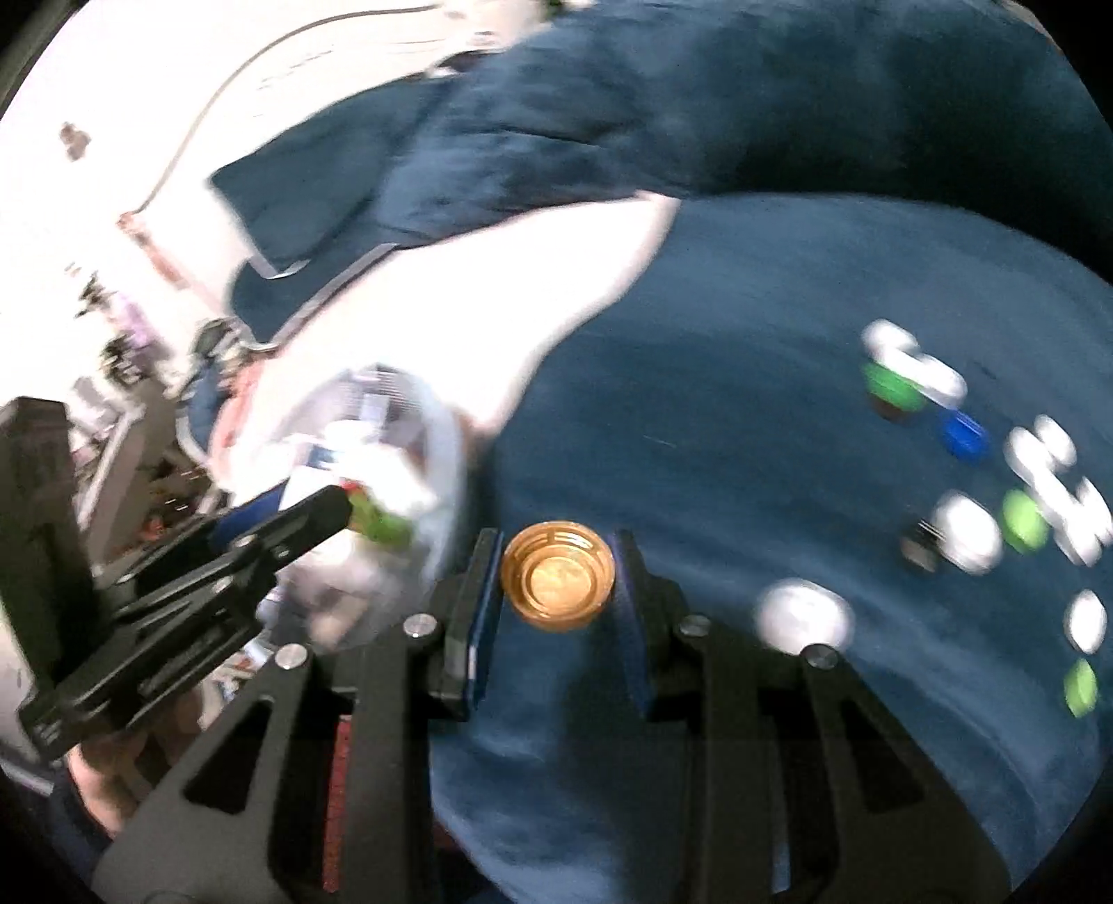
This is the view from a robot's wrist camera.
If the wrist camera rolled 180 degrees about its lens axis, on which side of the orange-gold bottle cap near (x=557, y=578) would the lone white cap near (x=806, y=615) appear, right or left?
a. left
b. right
a

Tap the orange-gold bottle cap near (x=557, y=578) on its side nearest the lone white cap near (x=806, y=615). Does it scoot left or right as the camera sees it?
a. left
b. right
a

